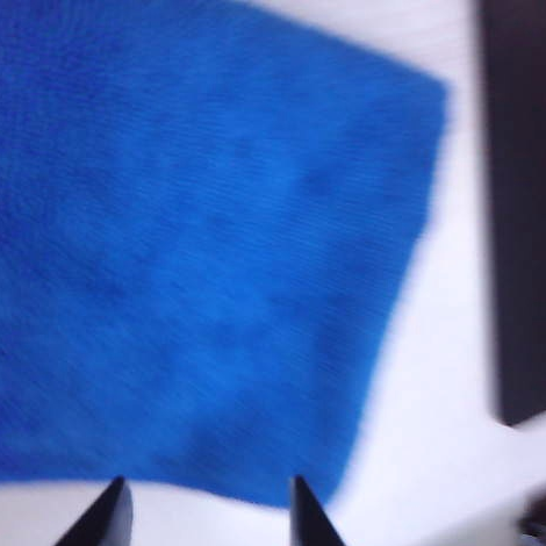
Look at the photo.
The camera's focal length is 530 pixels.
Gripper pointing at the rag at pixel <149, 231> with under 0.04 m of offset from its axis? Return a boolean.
True

